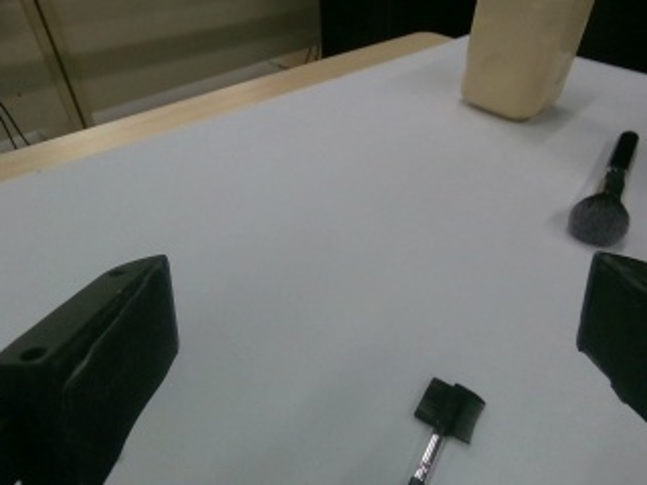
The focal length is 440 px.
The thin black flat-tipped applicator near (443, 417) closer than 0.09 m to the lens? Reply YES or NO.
NO
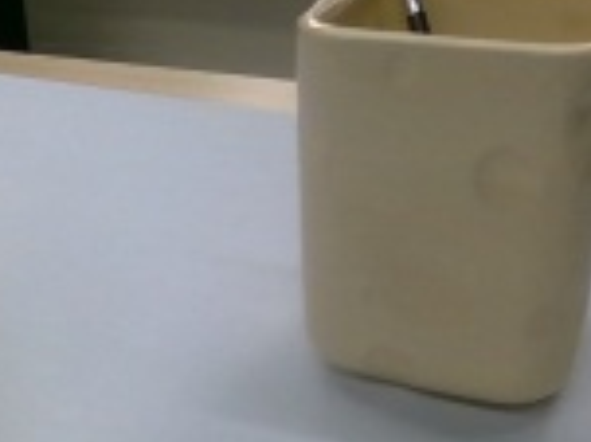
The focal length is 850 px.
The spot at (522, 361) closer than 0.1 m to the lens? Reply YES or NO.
NO
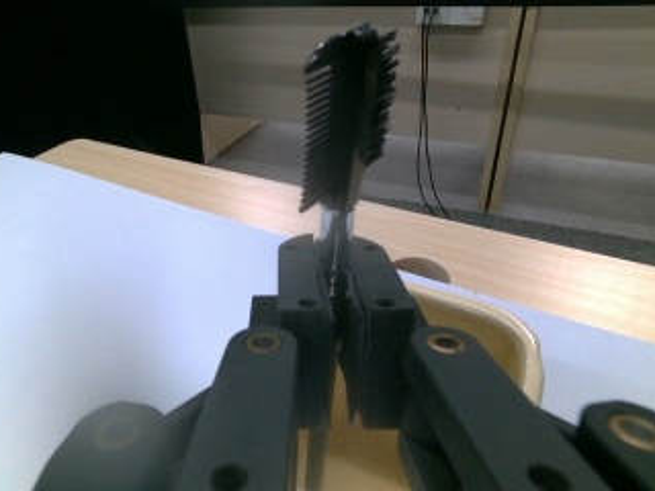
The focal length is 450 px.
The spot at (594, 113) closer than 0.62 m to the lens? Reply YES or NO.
NO
